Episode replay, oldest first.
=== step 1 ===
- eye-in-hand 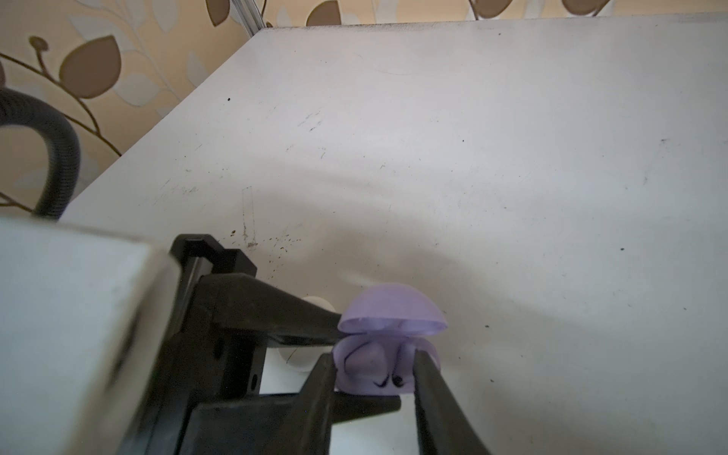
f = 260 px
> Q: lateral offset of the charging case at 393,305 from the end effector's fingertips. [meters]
right 0.010m
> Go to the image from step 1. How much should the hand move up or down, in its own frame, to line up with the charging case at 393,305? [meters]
up 0.011m
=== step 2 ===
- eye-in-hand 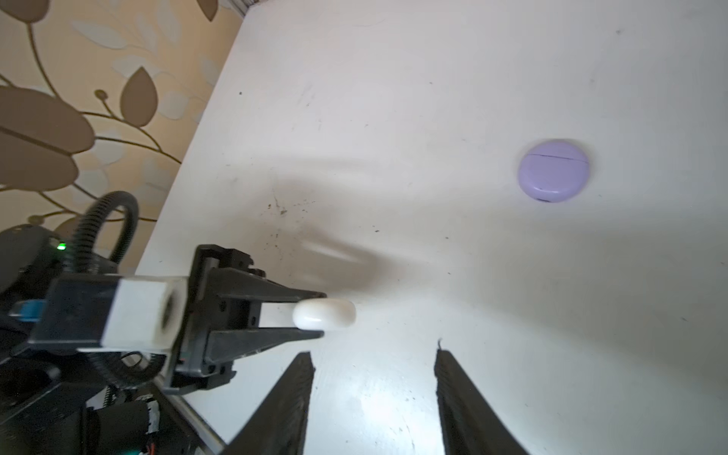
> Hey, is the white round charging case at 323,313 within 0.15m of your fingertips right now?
yes
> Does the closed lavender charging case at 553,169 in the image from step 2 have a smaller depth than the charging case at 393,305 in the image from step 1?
no
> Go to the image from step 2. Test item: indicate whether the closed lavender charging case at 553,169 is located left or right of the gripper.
right
